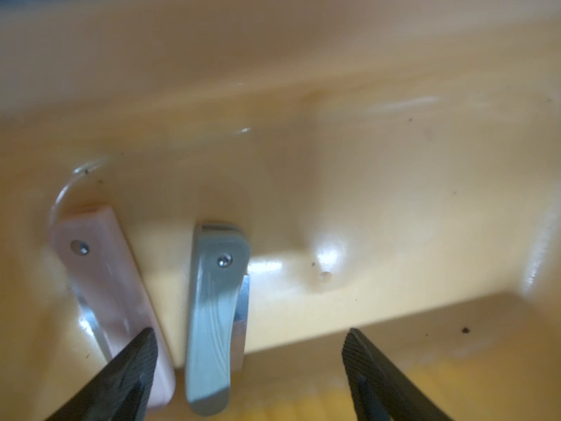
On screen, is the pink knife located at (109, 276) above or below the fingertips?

above

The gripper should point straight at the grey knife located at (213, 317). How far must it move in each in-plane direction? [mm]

13 to the left, 10 up

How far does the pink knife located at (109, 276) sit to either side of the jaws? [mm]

48 to the left

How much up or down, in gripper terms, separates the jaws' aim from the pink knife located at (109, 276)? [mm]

31 up

